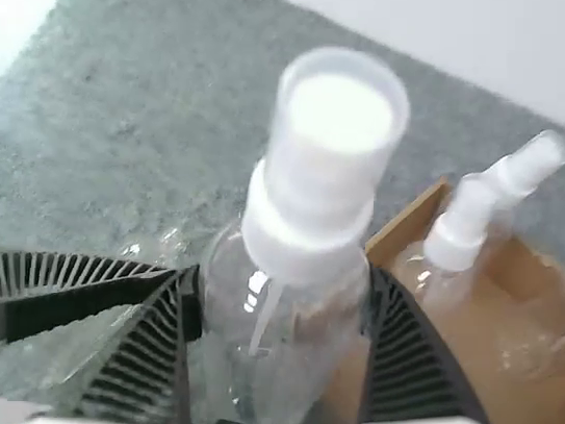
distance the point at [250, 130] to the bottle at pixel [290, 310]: 338 mm
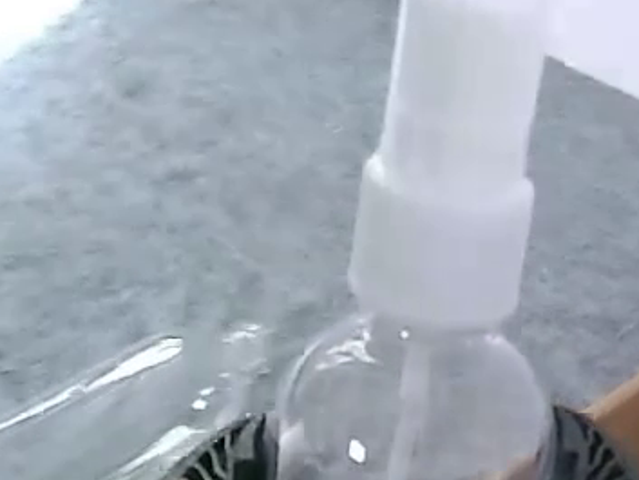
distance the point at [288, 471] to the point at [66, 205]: 300 mm
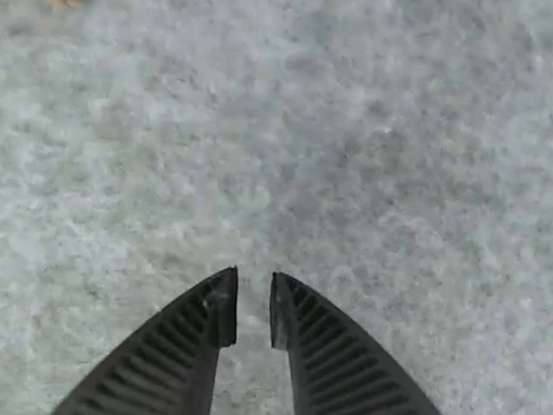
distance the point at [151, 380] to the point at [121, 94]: 89 mm
